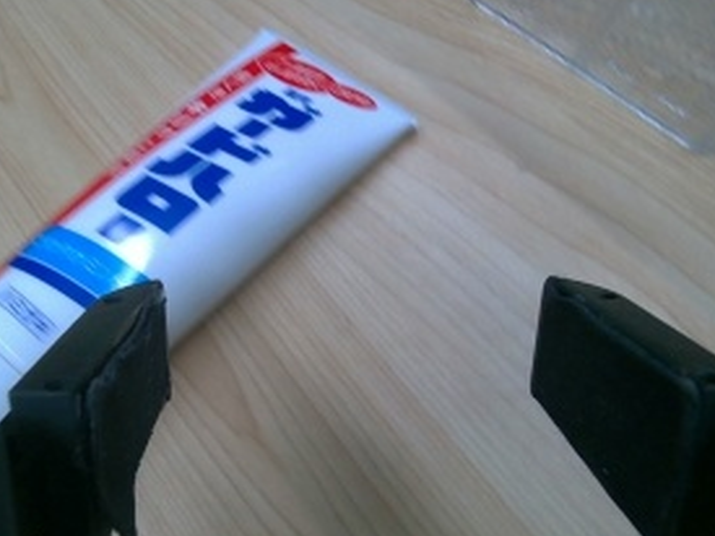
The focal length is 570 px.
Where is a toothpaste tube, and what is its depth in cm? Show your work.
Position in the image: (183, 206)
Edge pixels: (78, 198), (191, 324)
Span in pixels = sqrt((191 - 78)^2 + (324 - 198)^2) = 169 px
Physical span ≈ 4.7 cm
Depth = focal length * physical span / span in pixels = 570 * 4.7 / 169 = 15.9 cm
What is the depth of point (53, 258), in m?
0.147
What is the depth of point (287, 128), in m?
0.168
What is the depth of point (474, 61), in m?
0.191
